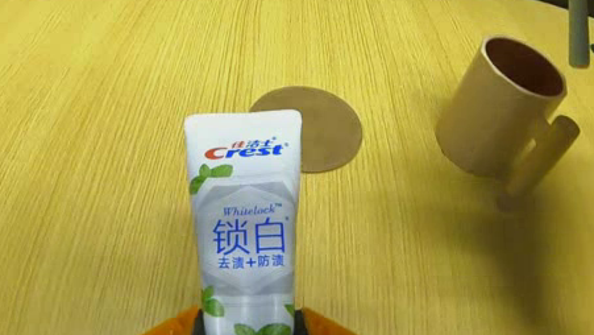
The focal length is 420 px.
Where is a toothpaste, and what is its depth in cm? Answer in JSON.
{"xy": [246, 245], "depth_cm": 12.3}
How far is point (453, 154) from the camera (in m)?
0.326
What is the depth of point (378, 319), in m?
0.238
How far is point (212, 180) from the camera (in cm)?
12.5
